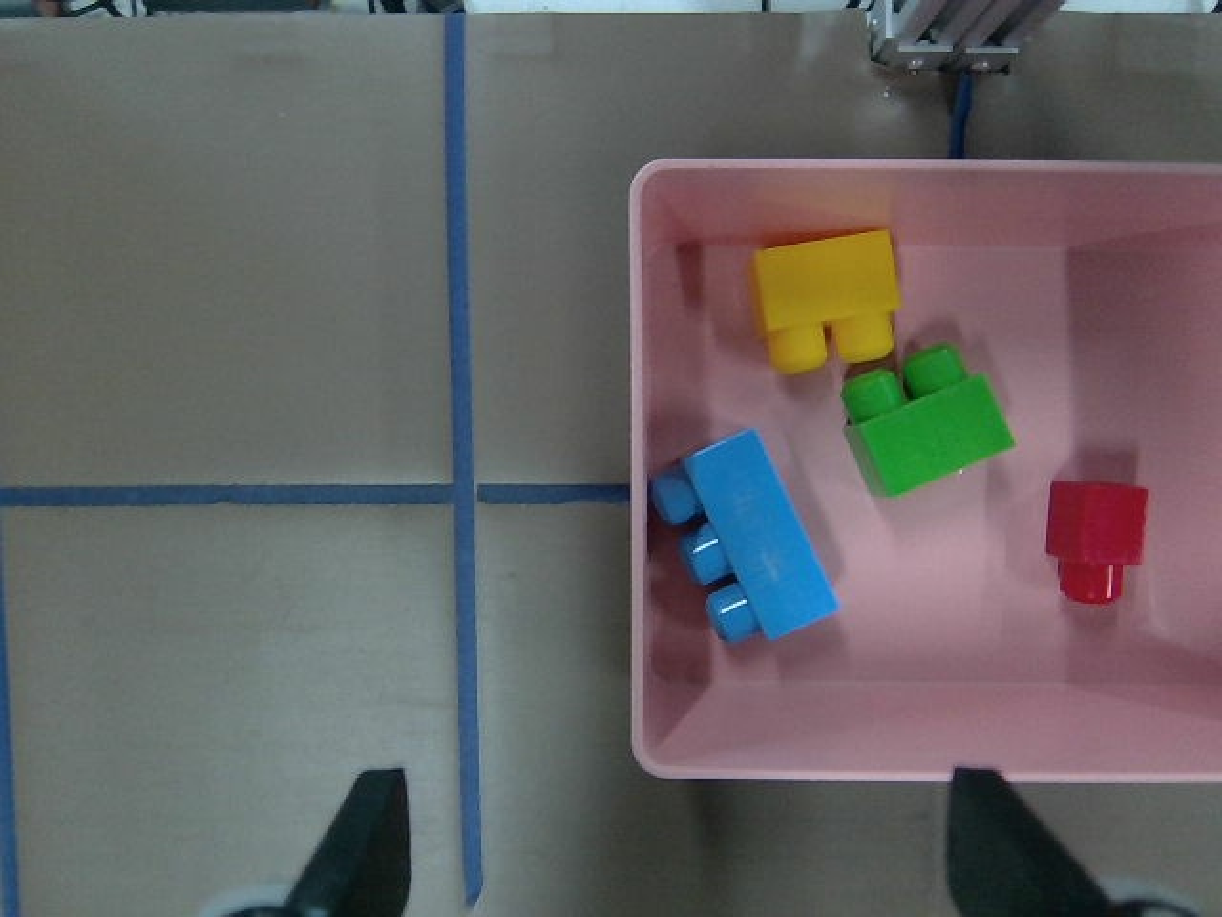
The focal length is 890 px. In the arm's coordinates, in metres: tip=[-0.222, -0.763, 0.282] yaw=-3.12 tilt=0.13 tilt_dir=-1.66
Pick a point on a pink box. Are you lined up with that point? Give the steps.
Pink box: pixel (955, 612)
Going straight down, the gripper lands at: (646, 614)
Offset right in the image ≈ 0.159 m
Offset up in the image ≈ -0.018 m
Image right, in the arm's axes = (cos(yaw), sin(yaw)) = (cos(-3.12), sin(-3.12)) = (-1.000, -0.022)
Image up, in the arm's axes = (-sin(yaw), cos(yaw)) = (0.022, -1.000)
Move = offset right × image right + offset up × image up = 0.159 × (-1.000, -0.022) + (-0.018) × (0.022, -1.000) = (-0.159, 0.015) m
Target = tip + move = (-0.222, -0.763) + (-0.159, 0.015) = (-0.381, -0.748) m
Distance to move = √((-0.159)² + 0.015²) = 0.160 m
Lined up (within 0.02 m)? 0.160 ≥ 0.02, so no
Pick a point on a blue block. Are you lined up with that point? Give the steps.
Blue block: pixel (755, 537)
Going straight down, the gripper lands at: (646, 614)
Offset right in the image ≈ 0.054 m
Offset up in the image ≈ 0.024 m
Image right, in the arm's axes = (cos(yaw), sin(yaw)) = (cos(-3.12), sin(-3.12)) = (-1.000, -0.022)
Image up, in the arm's axes = (-sin(yaw), cos(yaw)) = (0.022, -1.000)
Move = offset right × image right + offset up × image up = 0.054 × (-1.000, -0.022) + 0.024 × (0.022, -1.000) = (-0.053, -0.025) m
Target = tip + move = (-0.222, -0.763) + (-0.053, -0.025) = (-0.275, -0.788) m
Distance to move = √((-0.053)² + (-0.025)²) = 0.059 m
Lined up (within 0.02 m)? 0.059 ≥ 0.02, so no
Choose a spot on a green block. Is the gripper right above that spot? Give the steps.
Green block: pixel (930, 430)
Going straight down, the gripper lands at: (646, 614)
Offset right in the image ≈ 0.135 m
Offset up in the image ≈ 0.072 m
Image right, in the arm's axes = (cos(yaw), sin(yaw)) = (cos(-3.12), sin(-3.12)) = (-1.000, -0.022)
Image up, in the arm's axes = (-sin(yaw), cos(yaw)) = (0.022, -1.000)
Move = offset right × image right + offset up × image up = 0.135 × (-1.000, -0.022) + 0.072 × (0.022, -1.000) = (-0.133, -0.075) m
Target = tip + move = (-0.222, -0.763) + (-0.133, -0.075) = (-0.355, -0.838) m
Distance to move = √((-0.133)² + (-0.075)²) = 0.153 m
Lined up (within 0.02 m)? 0.153 ≥ 0.02, so no
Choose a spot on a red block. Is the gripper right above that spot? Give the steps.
Red block: pixel (1093, 537)
Going straight down, the gripper lands at: (646, 614)
Offset right in the image ≈ 0.209 m
Offset up in the image ≈ 0.020 m
Image right, in the arm's axes = (cos(yaw), sin(yaw)) = (cos(-3.12), sin(-3.12)) = (-1.000, -0.022)
Image up, in the arm's axes = (-sin(yaw), cos(yaw)) = (0.022, -1.000)
Move = offset right × image right + offset up × image up = 0.209 × (-1.000, -0.022) + 0.020 × (0.022, -1.000) = (-0.209, -0.025) m
Target = tip + move = (-0.222, -0.763) + (-0.209, -0.025) = (-0.431, -0.788) m
Distance to move = √((-0.209)² + (-0.025)²) = 0.210 m
Lined up (within 0.02 m)? 0.210 ≥ 0.02, so no
